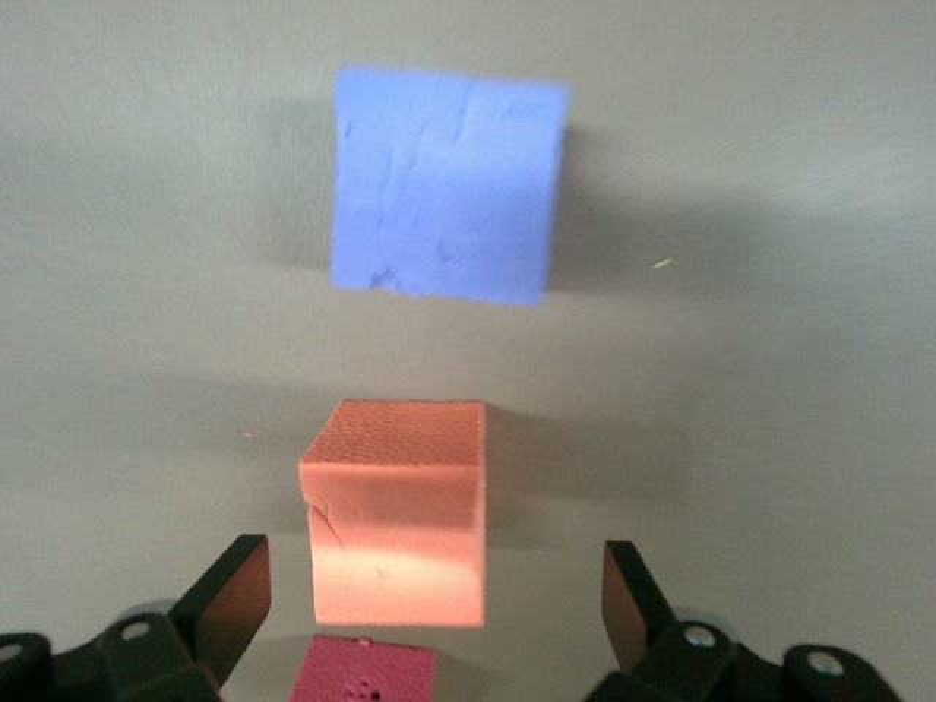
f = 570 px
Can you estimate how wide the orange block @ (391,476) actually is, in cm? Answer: It's about 5.8 cm across.
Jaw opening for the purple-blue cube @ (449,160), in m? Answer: Roughly 0.061 m.
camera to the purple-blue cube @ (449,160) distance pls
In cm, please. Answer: Estimated at 15.7 cm.
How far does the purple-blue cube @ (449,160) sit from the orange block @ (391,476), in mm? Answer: It's about 98 mm.
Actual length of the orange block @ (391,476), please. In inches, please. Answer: I'd say 3.3 in.
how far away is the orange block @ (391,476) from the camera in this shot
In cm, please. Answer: Estimated at 18.2 cm.
